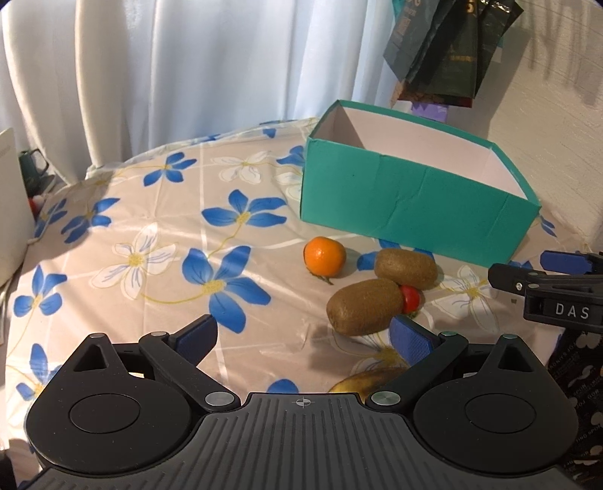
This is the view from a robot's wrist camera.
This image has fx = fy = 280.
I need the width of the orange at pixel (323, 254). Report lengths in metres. Just about 0.041 m.
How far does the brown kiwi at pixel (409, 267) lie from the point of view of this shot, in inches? The depth is 10.2 in.
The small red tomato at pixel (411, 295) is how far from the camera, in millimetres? Around 254 mm.
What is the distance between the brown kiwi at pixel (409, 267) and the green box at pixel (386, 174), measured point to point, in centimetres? Best guess: 9.7 cm.
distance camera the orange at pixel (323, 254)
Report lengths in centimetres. Roughly 26.5 cm.
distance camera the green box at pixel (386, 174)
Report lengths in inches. The depth is 10.7 in.
